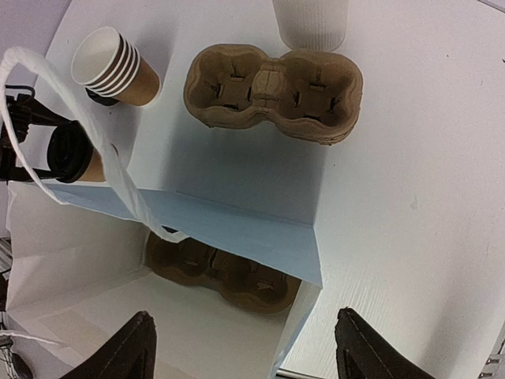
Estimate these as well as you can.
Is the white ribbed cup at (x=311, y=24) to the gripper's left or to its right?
right
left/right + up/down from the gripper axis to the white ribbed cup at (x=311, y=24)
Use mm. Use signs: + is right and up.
(85, 146)
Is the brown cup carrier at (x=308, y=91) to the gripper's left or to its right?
right
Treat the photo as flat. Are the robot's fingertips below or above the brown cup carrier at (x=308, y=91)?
below
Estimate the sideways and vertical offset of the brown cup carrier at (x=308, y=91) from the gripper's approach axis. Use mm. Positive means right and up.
(82, 57)
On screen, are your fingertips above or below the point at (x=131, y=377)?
above
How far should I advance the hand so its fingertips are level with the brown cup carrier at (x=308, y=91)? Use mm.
284
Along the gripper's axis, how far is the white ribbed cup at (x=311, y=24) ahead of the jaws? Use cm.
29.3
